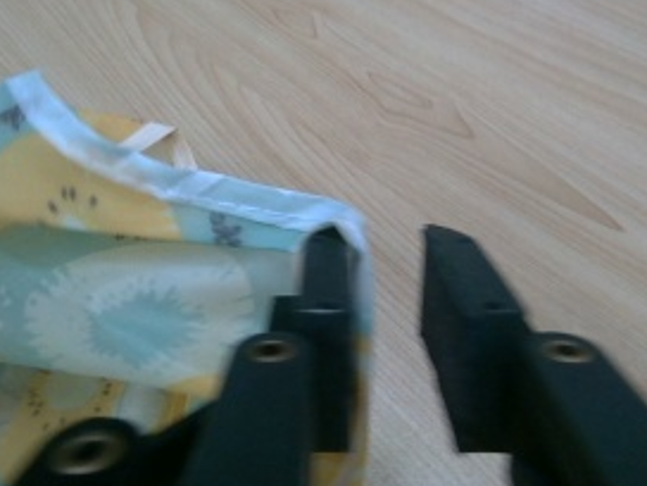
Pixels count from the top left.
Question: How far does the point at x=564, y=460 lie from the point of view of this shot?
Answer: Its depth is about 5.6 cm.

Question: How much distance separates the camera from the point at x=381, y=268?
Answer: Somewhere near 19.3 cm.

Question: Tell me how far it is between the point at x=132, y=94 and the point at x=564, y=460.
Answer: 23.9 cm or so.

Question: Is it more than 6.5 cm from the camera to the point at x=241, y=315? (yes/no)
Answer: Yes

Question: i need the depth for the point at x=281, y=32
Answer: The camera is 26.6 cm from the point at x=281, y=32.

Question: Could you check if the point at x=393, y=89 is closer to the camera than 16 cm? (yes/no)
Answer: No

